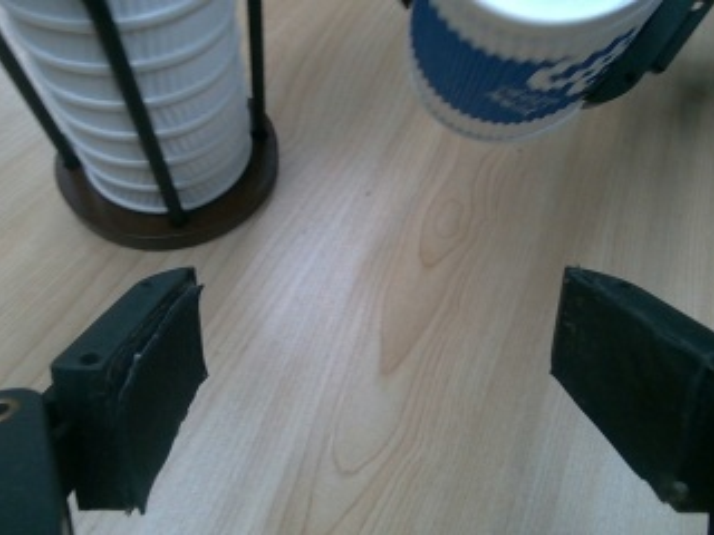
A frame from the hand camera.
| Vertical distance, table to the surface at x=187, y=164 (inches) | 1.5 |
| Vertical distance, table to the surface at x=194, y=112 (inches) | 2.4 |
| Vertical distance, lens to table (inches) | 7.4 |
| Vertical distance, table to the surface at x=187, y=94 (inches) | 2.8 |
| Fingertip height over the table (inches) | 3.5 |
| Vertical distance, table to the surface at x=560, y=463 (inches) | 0.0 |
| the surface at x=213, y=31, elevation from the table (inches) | 3.4 |
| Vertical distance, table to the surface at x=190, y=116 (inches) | 2.4 |
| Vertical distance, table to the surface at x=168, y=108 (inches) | 2.6 |
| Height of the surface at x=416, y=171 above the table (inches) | 0.0 |
